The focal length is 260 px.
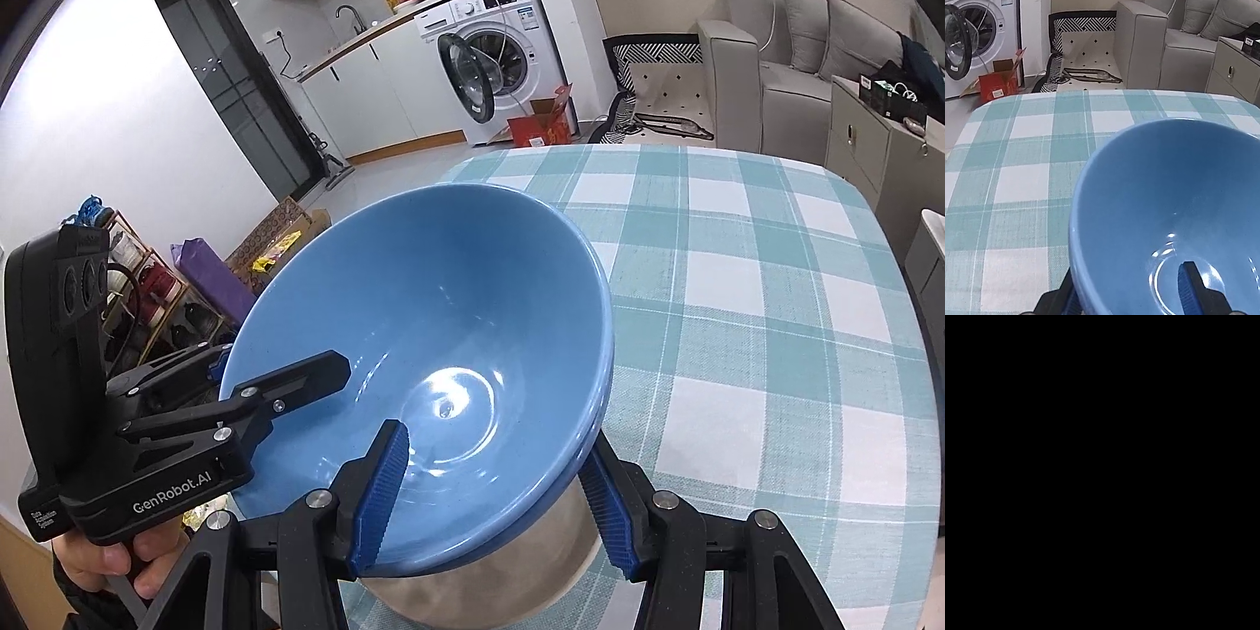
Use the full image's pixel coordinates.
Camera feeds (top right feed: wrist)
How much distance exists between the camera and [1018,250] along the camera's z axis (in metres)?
0.277

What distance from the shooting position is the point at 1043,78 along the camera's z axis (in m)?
1.668

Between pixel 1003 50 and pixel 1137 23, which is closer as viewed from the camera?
pixel 1137 23

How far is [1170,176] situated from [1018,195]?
23.8cm

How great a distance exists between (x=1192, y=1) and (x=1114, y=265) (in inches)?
78.51

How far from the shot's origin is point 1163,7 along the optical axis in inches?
68.75

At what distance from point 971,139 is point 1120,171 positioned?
0.397 m

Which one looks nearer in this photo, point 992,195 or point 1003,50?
point 992,195

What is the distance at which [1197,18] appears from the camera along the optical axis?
163.9 cm

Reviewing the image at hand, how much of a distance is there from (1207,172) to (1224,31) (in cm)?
179.9

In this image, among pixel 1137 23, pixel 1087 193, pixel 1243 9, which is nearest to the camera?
pixel 1087 193

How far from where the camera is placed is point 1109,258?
0.417 ft

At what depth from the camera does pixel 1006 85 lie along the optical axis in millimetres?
1367

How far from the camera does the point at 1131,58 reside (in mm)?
1419

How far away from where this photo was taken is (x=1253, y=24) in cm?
145.2

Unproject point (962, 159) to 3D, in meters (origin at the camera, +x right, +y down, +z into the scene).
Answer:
(-0.240, -0.006, 0.405)

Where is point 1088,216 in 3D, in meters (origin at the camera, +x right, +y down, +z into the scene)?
(-0.007, 0.026, 0.115)

